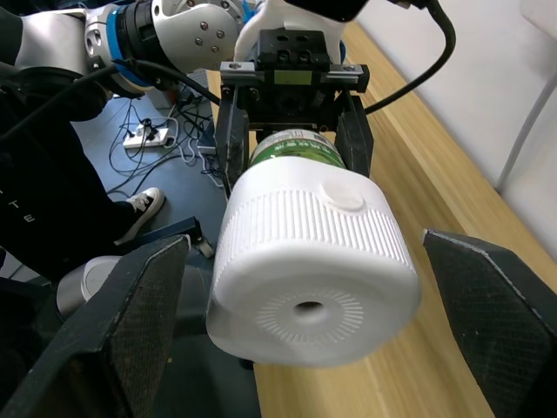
1. Guess how far the spot at pixel (414, 306) is from the lens. Report lengths in centimeters. Just the number.
8.8
2. Please tell me the depth of the spot at pixel (536, 97) as seen from the camera. Report lengths in centimeters. Just the number.
28.5
3. Compare the depth of the spot at pixel (426, 149) and the spot at pixel (365, 370); which is closer to the camera?
spot at pixel (365, 370)
4. Estimate the distance that separates the spot at pixel (365, 370) and the spot at pixel (414, 306). Report lengths in centimeters. Just the number.
22.3
5. Along the viewing direction, how far away is the spot at pixel (350, 401)? Report lengths in centimeters. Just the number.
26.8
6. Which is nearer in depth, the spot at pixel (491, 191) or the spot at pixel (543, 292)?
spot at pixel (543, 292)
7. The spot at pixel (536, 97) is how far from the spot at pixel (426, 149)? Report lengths in centimeters. Just the number.
13.4
